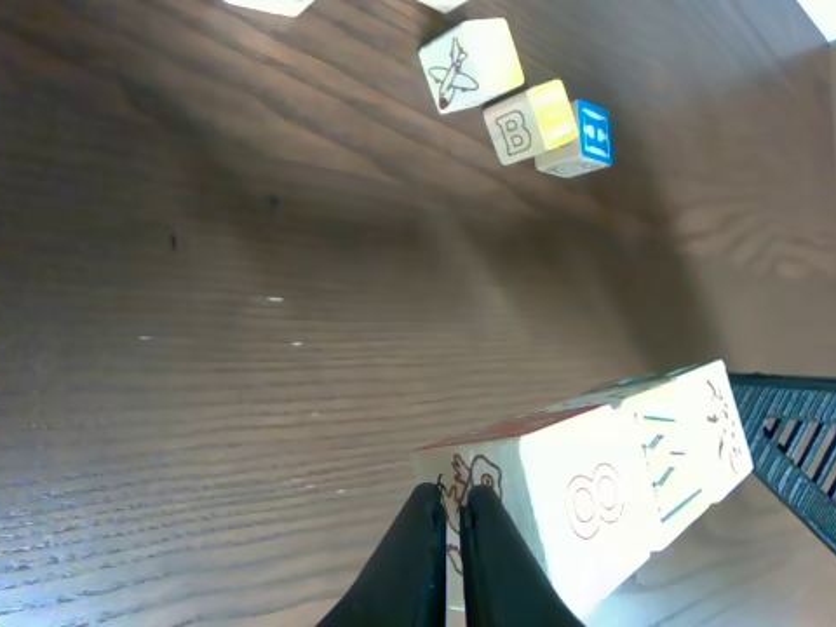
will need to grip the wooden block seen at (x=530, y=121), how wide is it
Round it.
approximately 1 inch

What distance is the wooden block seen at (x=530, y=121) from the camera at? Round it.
approximately 10 inches

